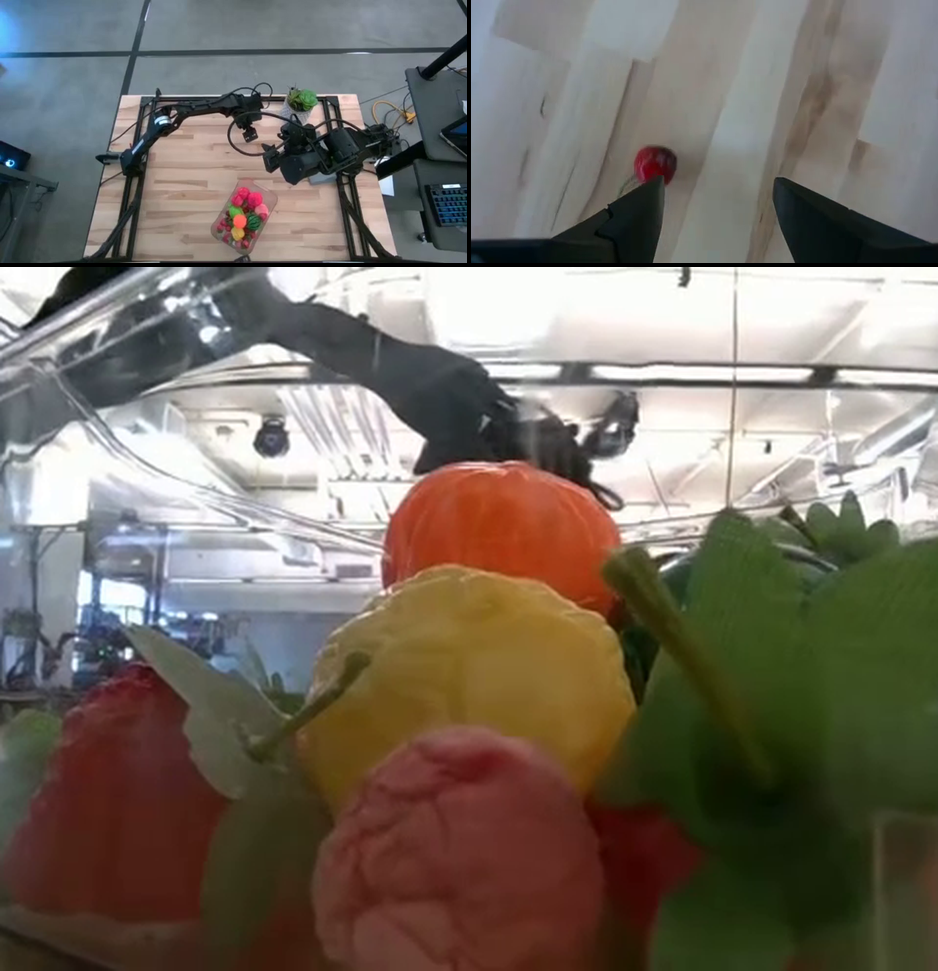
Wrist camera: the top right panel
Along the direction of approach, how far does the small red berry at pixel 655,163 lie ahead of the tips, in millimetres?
~24 mm.
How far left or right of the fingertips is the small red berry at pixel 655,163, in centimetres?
Left: 3.2 cm.
